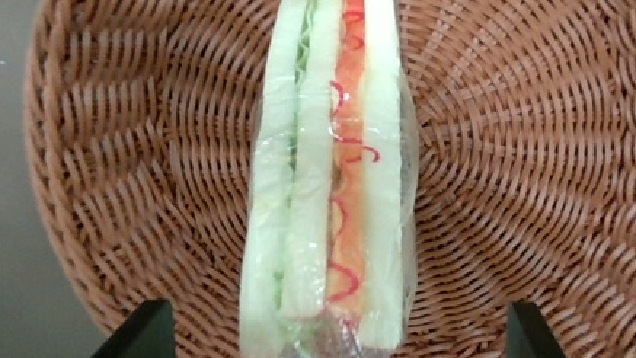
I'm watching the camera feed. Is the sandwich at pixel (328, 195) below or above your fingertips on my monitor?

above

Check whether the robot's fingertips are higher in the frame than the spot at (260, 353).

yes

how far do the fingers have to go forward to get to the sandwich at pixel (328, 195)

around 1.9cm

